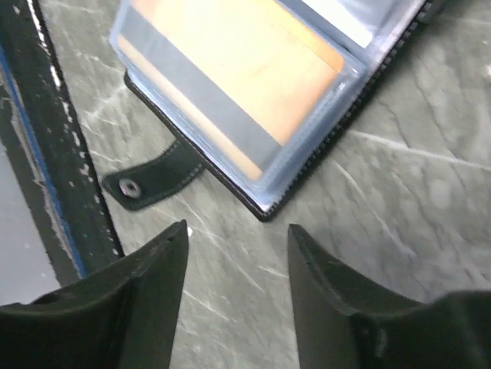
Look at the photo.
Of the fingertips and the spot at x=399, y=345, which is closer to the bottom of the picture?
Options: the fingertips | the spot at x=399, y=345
the spot at x=399, y=345
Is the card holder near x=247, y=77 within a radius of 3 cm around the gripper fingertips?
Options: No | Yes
No
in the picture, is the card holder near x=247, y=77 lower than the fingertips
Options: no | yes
no
